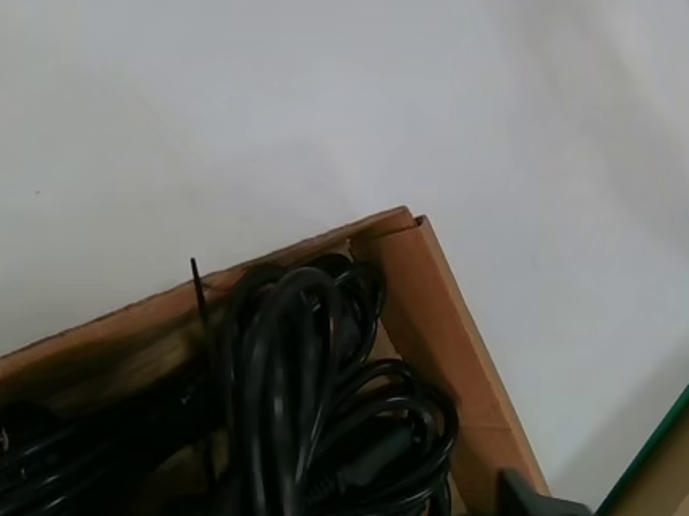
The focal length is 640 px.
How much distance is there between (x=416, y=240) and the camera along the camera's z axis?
0.265 m

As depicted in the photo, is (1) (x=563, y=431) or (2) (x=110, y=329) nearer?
(2) (x=110, y=329)

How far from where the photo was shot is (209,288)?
0.213m

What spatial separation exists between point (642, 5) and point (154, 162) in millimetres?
432

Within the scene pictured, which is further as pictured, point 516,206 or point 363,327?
point 516,206

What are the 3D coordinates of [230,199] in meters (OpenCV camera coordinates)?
(-0.049, -0.025, 0.274)

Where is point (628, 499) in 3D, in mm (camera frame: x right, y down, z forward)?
(169, 144, 381)

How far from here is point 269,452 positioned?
171mm

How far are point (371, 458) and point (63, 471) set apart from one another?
118 mm

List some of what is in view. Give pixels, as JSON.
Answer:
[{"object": "cords", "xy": [304, 466]}]

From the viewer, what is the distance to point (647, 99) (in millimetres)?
481

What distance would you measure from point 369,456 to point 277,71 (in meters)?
0.178

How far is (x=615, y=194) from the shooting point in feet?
1.429

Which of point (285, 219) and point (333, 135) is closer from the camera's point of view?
point (285, 219)

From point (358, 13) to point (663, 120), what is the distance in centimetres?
28.8

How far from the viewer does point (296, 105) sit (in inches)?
11.87

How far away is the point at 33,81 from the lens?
23.5cm

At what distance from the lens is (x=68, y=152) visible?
23.9 cm
